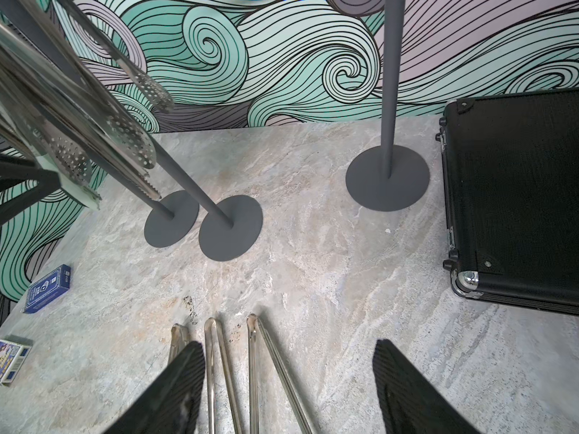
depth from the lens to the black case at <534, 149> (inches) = 13
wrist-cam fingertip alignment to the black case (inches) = right 14 / up 0
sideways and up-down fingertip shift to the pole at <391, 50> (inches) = right 5 / up 5
